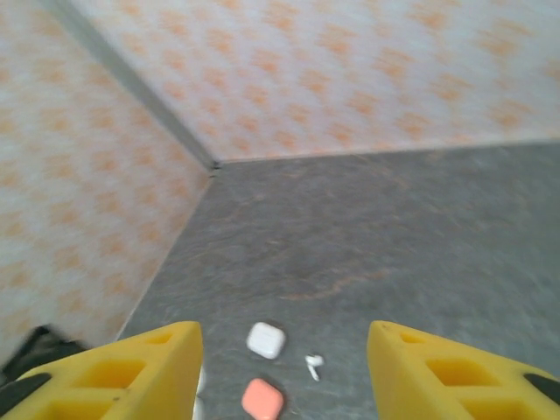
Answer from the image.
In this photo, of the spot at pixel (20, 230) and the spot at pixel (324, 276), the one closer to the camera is the spot at pixel (324, 276).
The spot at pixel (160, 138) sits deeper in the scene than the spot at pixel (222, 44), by 251 mm.
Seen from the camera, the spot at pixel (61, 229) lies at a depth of 704 mm.
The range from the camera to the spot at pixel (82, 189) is 734 mm.
